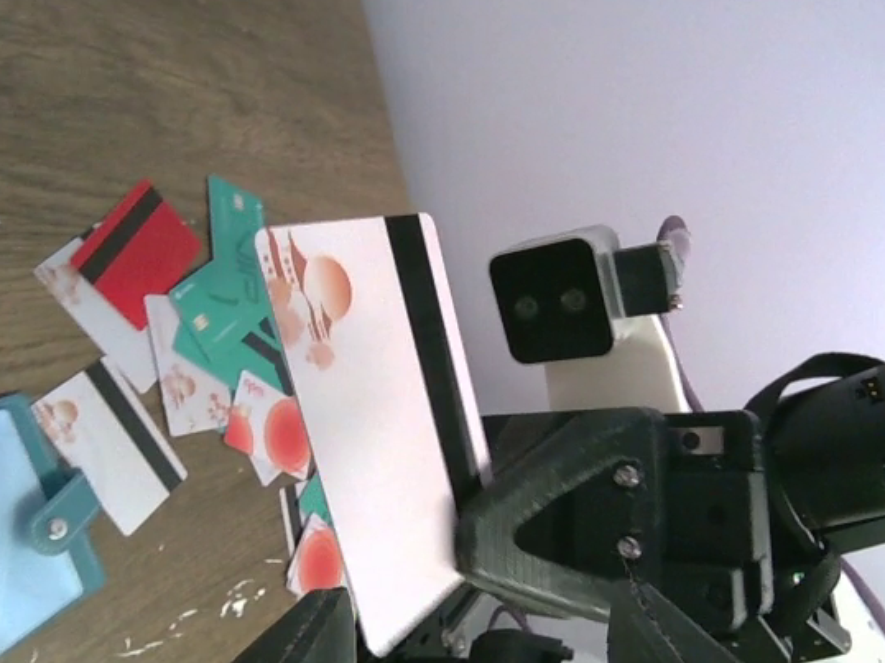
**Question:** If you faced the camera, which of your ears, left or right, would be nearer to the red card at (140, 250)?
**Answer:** right

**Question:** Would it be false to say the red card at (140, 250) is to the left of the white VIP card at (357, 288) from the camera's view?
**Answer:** no

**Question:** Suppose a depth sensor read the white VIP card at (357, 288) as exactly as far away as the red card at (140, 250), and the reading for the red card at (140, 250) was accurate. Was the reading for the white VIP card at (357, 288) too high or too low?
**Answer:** too high

